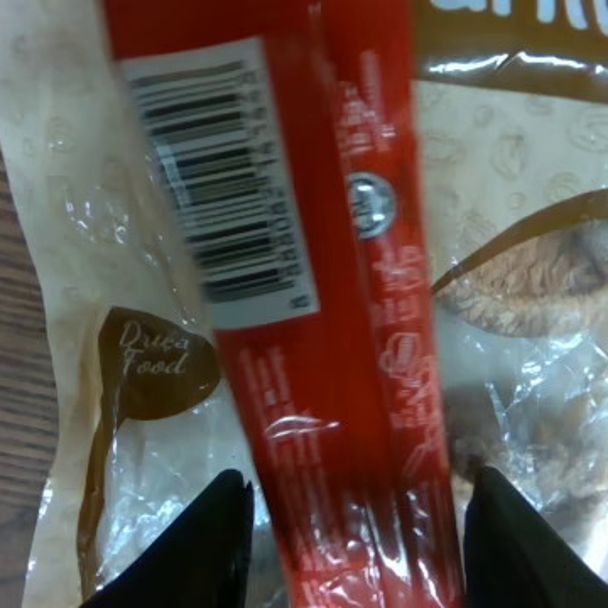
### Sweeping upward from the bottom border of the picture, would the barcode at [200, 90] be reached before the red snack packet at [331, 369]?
no

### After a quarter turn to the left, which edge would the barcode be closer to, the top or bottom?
bottom

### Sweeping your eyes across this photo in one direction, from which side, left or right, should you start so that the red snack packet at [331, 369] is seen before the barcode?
right

